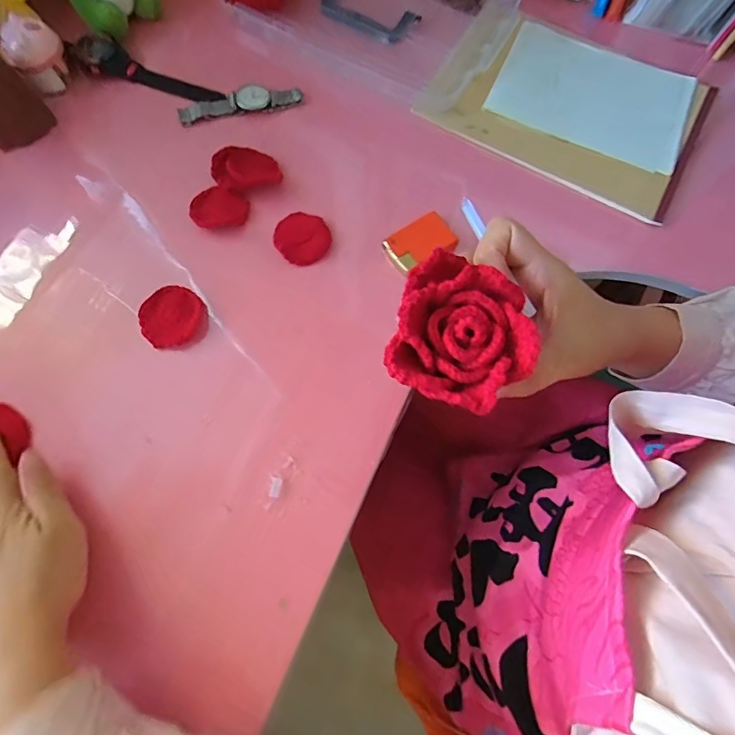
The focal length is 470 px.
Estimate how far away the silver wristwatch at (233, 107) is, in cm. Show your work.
Opposite edges: (178, 112), (301, 91)
Actual size ~ 12.0 cm
Size in pixels = sqrt((301 - 178)**2 + (112 - 91)**2) = 125 px
Depth = focal length * actual size / size in pixels = 470 * 12.0 / 125 = 45.1 cm
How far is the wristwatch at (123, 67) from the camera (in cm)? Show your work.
Opposite edges: (66, 52), (225, 94)
Actual size ~ 16.0 cm
Size in pixels = sqrt((225 - 66)**2 + (94 - 52)**2) = 164 px
Depth = focal length * actual size / size in pixels = 470 * 16.0 / 164 = 45.9 cm
